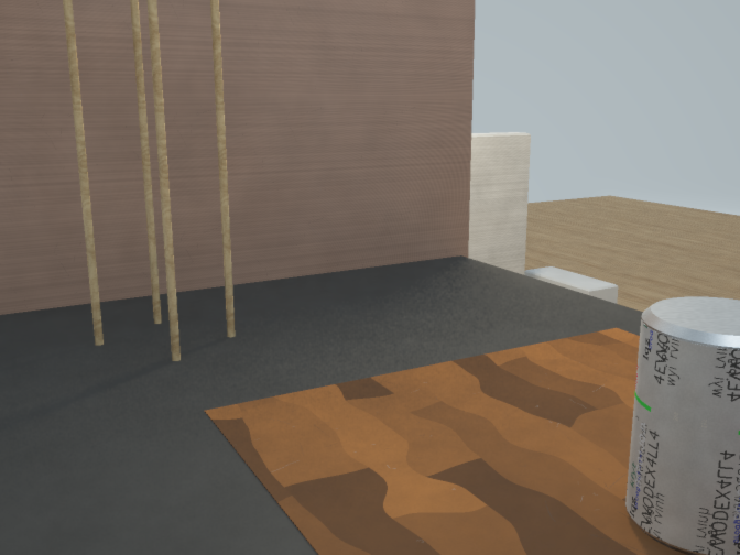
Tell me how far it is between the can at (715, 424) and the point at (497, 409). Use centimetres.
about 20.2 centimeters
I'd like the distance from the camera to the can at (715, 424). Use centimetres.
about 33.2 centimeters
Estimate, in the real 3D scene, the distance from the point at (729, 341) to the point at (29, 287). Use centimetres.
about 65.9 centimeters
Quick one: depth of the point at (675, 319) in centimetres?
about 34.8 centimeters
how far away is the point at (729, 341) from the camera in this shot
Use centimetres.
about 32.4 centimeters
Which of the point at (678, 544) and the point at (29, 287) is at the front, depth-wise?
the point at (678, 544)
